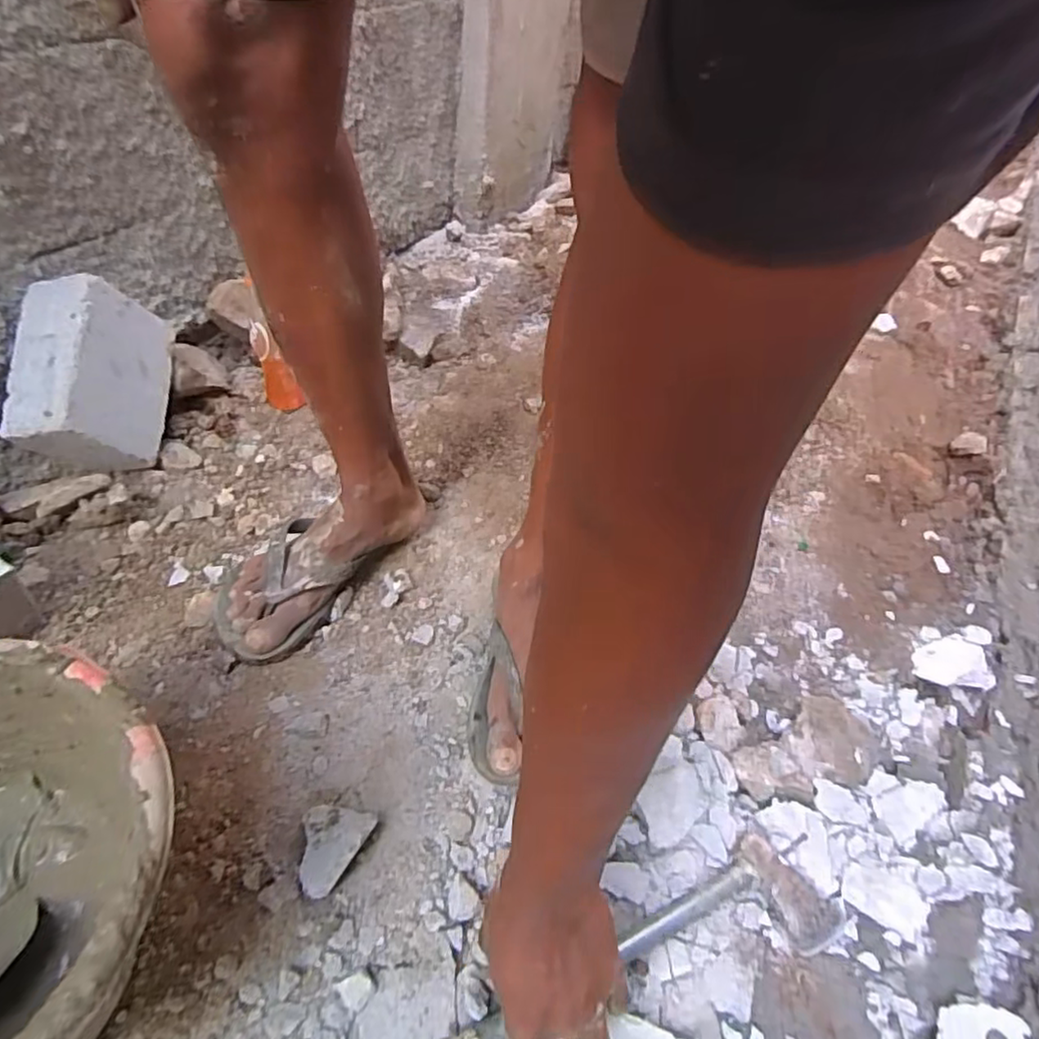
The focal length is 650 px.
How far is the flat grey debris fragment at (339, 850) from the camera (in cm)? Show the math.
Edges: (369, 811), (307, 898)
Actual span ≈ 8.5 cm
Span in the image = √((369 − 307)² + (898 − 811)²) = 107 px
Distance = focal length × actual span / span in the image = 650 × 8.5 / 107 = 51.6 cm
